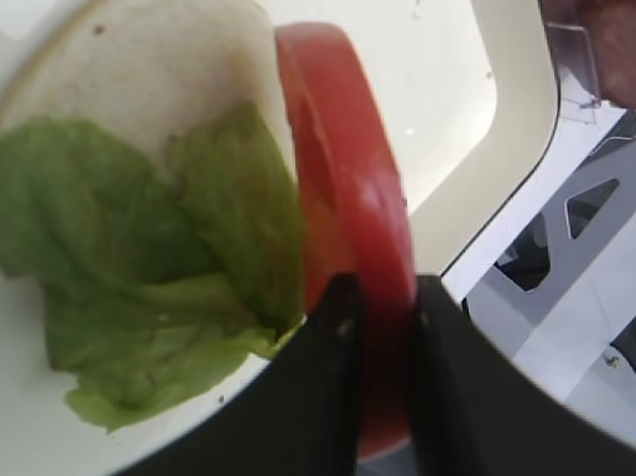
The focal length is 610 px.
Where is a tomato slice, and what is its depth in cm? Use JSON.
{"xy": [351, 194], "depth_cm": 10.3}
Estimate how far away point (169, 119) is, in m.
0.153
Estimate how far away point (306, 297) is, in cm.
16.2
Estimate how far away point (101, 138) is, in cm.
14.0
